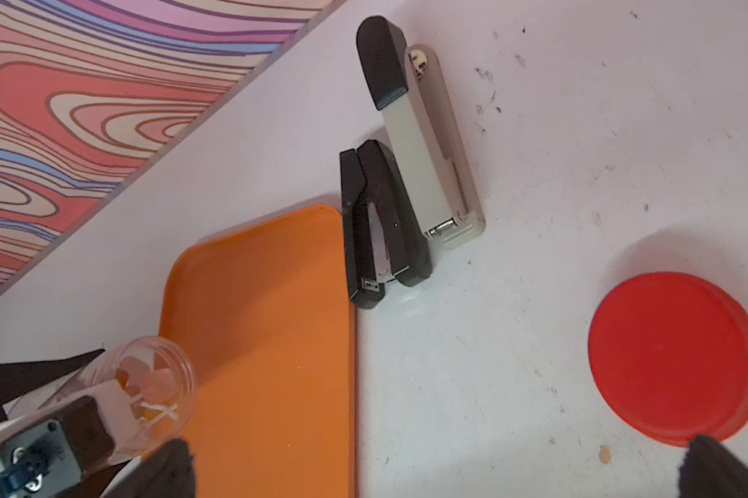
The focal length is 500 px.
### How much more must the gripper move forward for its fingers to be level with the orange tray at (259, 312)? Answer in a sentence.
In the pointing direction, the distance still to close between the jaws and the orange tray at (259, 312) is 25.7 cm.

### Say whether the arm needs to shift left or right to align with the orange tray at (259, 312). Answer in a sentence.
To grasp the orange tray at (259, 312), the jaws have to slide left.

### Relative to my fingertips, how far to the side is the red lid at (678, 362)? Answer in a sentence.
Laterally, the red lid at (678, 362) lies away from the gripper tips by 10.2 cm to the right.

